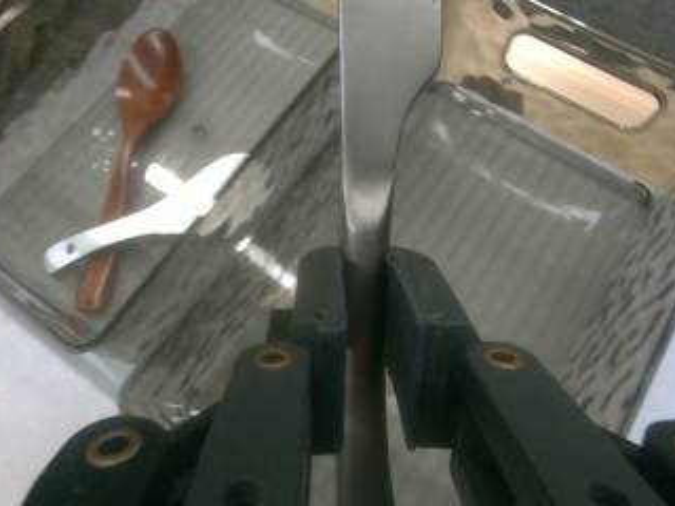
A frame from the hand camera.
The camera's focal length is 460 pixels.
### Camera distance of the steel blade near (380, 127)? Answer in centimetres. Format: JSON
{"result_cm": 9.4}

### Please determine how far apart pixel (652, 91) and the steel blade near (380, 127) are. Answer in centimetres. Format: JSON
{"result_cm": 20.9}

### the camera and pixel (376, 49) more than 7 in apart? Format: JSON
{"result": false}

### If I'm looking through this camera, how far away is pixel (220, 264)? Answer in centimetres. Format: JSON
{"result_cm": 22.8}

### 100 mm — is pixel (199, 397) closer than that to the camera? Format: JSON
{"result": false}

